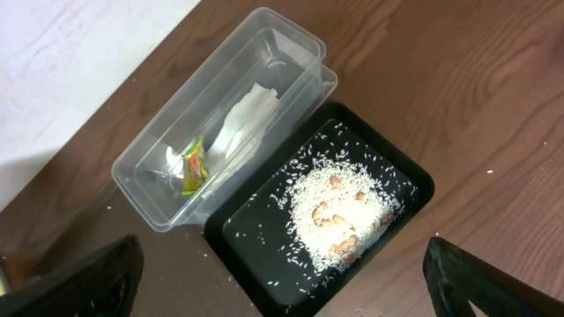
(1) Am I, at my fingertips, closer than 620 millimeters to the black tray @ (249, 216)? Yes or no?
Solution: yes
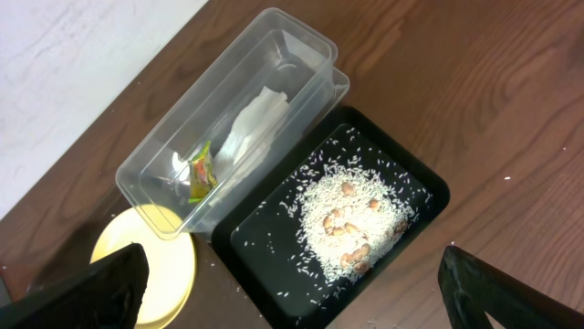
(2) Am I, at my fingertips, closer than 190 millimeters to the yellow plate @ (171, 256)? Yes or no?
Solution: no
